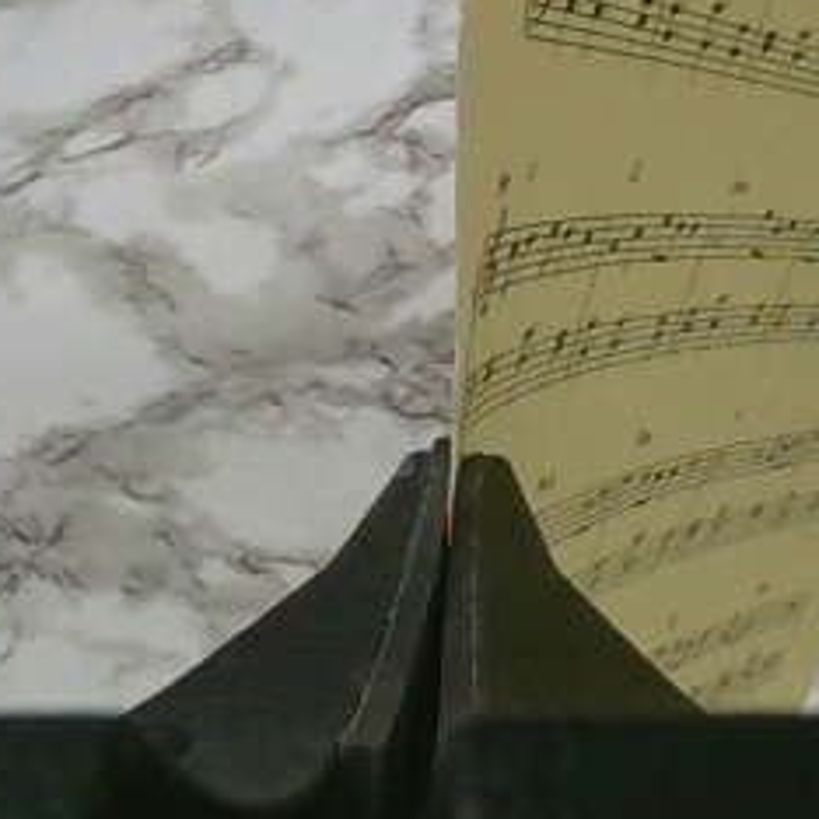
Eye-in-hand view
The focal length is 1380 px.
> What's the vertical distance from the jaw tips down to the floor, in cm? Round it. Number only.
26
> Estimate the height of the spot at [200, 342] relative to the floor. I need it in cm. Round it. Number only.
0
